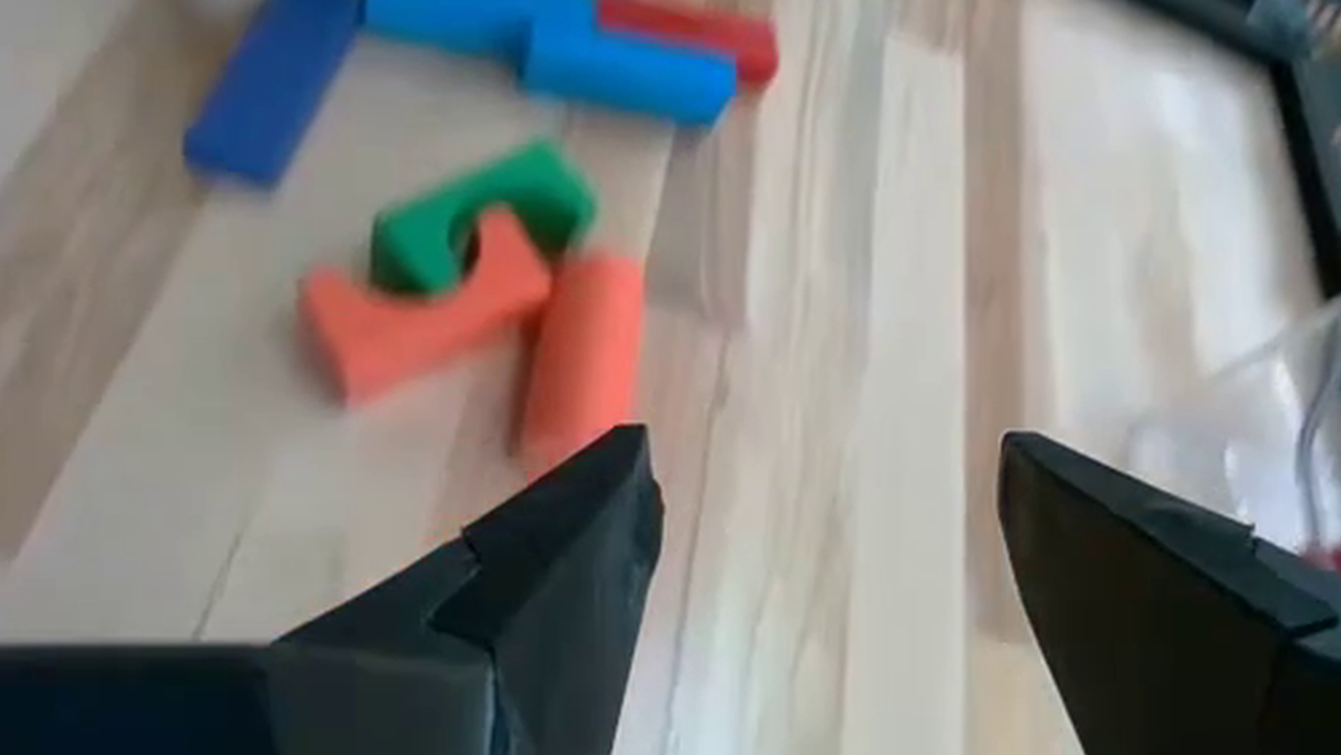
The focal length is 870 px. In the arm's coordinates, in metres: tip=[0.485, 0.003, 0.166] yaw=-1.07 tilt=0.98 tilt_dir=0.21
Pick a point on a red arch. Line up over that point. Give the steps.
Red arch: pixel (408, 322)
Where the gripper would land: (559, 676)
Gap right in the image ≈ -0.058 m
Gap up in the image ≈ 0.080 m
Image right, in the arm's axes = (cos(yaw), sin(yaw)) = (cos(-1.07), sin(-1.07)) = (0.480, -0.877)
Image up, in the arm's axes = (-sin(yaw), cos(yaw)) = (0.877, 0.480)
Move = gap right × image right + gap up × image up = -0.058 × (0.480, -0.877) + 0.080 × (0.877, 0.480) = (0.042, 0.089) m
Target = tip + move = (0.485, 0.003) + (0.042, 0.089) = (0.527, 0.092) m
Distance to move = √(0.042² + 0.089²) = 0.098 m
Lined up before the move (within 0.02 m)? 0.098 ≥ 0.02, so no
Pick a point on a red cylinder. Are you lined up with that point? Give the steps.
Red cylinder: pixel (579, 352)
Where the gripper would land: (559, 676)
Gap right in the image ≈ -0.012 m, after correcting for the viewing angle (in raw pixels, the point is right of the landing spot)
Gap up in the image ≈ 0.083 m
Image right, in the arm's axes = (cos(yaw), sin(yaw)) = (cos(-1.07), sin(-1.07)) = (0.480, -0.877)
Image up, in the arm's axes = (-sin(yaw), cos(yaw)) = (0.877, 0.480)
Move = gap right × image right + gap up × image up = -0.012 × (0.480, -0.877) + 0.083 × (0.877, 0.480) = (0.067, 0.050) m
Target = tip + move = (0.485, 0.003) + (0.067, 0.050) = (0.552, 0.053) m
Distance to move = √(0.067² + 0.050²) = 0.084 m
Lined up (within 0.02 m)? 0.084 ≥ 0.02, so no
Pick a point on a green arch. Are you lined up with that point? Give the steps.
Green arch: pixel (459, 218)
Where the gripper would land: (559, 676)
Gap right in the image ≈ -0.052 m
Gap up in the image ≈ 0.117 m
Image right, in the arm's axes = (cos(yaw), sin(yaw)) = (cos(-1.07), sin(-1.07)) = (0.480, -0.877)
Image up, in the arm's axes = (-sin(yaw), cos(yaw)) = (0.877, 0.480)
Move = gap right × image right + gap up × image up = -0.052 × (0.480, -0.877) + 0.117 × (0.877, 0.480) = (0.078, 0.102) m
Target = tip + move = (0.485, 0.003) + (0.078, 0.102) = (0.563, 0.105) m
Distance to move = √(0.078² + 0.102²) = 0.128 m
Lined up (within 0.02 m)? 0.128 ≥ 0.02, so no
